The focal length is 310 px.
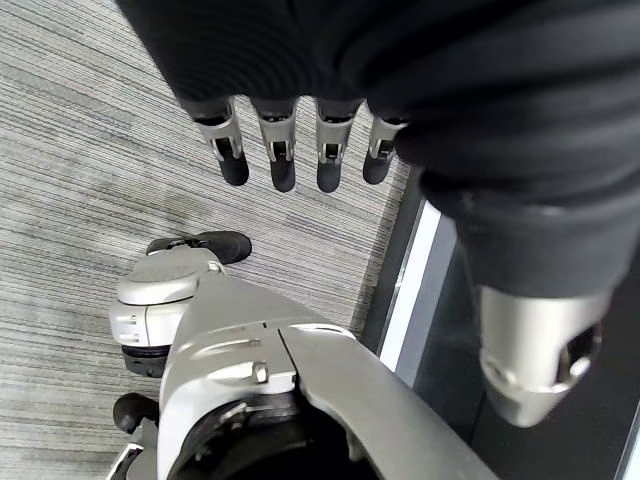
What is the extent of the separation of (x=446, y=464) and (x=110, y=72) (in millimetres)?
664

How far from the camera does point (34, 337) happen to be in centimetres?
51.0

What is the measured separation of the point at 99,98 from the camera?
0.502 meters

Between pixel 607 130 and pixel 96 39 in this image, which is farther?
pixel 96 39

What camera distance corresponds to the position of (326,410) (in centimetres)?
10.6

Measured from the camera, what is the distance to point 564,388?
2.45 inches

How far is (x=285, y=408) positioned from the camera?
0.384 ft

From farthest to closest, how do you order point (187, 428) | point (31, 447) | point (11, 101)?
point (31, 447), point (11, 101), point (187, 428)

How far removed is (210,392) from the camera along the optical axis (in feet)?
0.405

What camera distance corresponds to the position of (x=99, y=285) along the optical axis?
0.535 m

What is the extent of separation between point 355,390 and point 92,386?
63.1 cm

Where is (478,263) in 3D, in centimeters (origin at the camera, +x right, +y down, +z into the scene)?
(2.9, 0.1, 6.1)

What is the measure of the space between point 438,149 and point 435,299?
24.43 inches

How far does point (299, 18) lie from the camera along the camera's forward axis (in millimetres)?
52

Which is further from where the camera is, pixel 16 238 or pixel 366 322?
pixel 366 322

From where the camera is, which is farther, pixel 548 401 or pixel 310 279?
pixel 310 279

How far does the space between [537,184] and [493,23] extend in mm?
22

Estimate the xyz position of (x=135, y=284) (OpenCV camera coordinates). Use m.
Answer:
(-0.175, 0.024, 0.289)

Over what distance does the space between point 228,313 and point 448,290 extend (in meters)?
0.552

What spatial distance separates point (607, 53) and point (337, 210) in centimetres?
65.3

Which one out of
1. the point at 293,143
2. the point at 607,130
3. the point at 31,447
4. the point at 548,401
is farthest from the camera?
the point at 31,447

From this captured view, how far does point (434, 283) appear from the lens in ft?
2.056

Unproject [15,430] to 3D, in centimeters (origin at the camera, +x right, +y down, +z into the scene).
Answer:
(-51.6, 28.5, 51.4)
